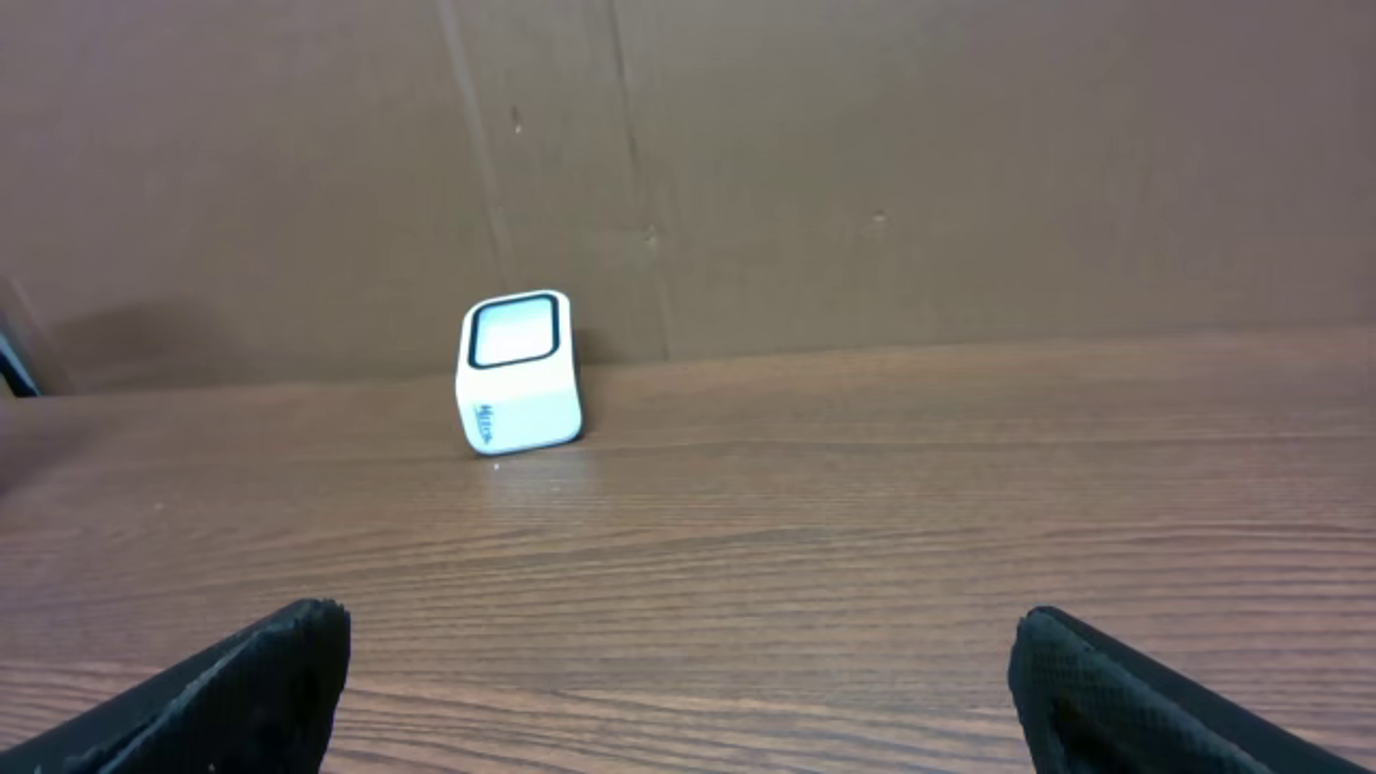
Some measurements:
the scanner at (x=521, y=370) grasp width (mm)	89
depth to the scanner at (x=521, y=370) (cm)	51.6
